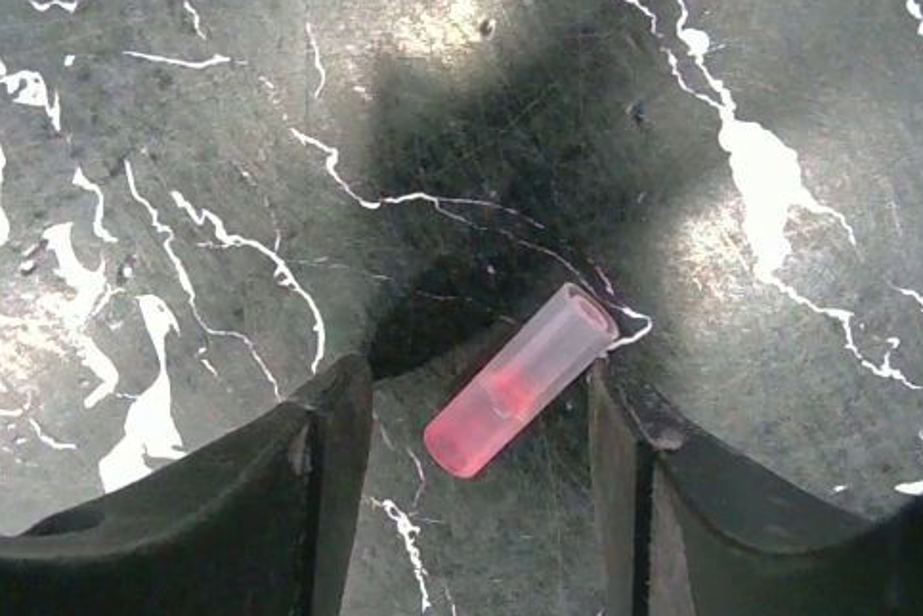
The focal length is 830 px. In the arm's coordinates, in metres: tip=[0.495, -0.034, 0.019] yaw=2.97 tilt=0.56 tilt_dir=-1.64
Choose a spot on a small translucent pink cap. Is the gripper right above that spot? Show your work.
Small translucent pink cap: at (570, 333)
Going straight down, the gripper lands at: (475, 374)
Error right in the picture ≈ 0.017 m
Error up in the picture ≈ 0.008 m
Picture right, in the arm's axes = (cos(yaw), sin(yaw)) = (cos(2.97), sin(2.97)) = (-0.985, 0.171)
Picture up, in the arm's axes = (-sin(yaw), cos(yaw)) = (-0.171, -0.985)
Move = error right × picture right + error up × picture up = 0.017 × (-0.985, 0.171) + 0.008 × (-0.171, -0.985) = (-0.018, -0.005) m
Goal = tip + move = (0.495, -0.034) + (-0.018, -0.005) = (0.477, -0.039) m
Length of the move = √((-0.018)² + (-0.005)²) = 0.019 m
Lined up (within 0.02 m)? 0.019 < 0.02, so yes
